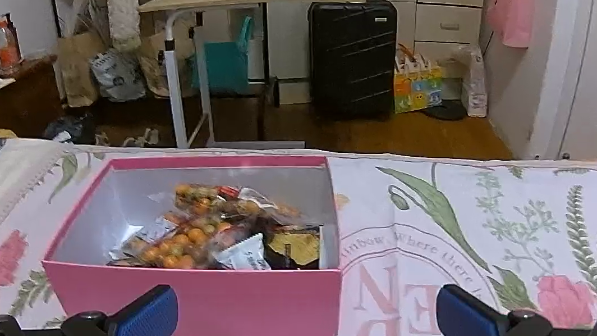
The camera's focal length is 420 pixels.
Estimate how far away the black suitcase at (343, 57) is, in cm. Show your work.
Real size: about 35.1 cm
Opposite edges: (310, 59), (394, 55)
Size in pixels = sqrt((394 - 310)^2 + (59 - 55)^2) = 84 px
Depth = focal length * real size / size in pixels = 420 * 35.1 / 84 = 175.5 cm
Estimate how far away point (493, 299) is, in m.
0.434
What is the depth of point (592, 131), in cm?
134.8
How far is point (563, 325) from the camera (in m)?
0.379
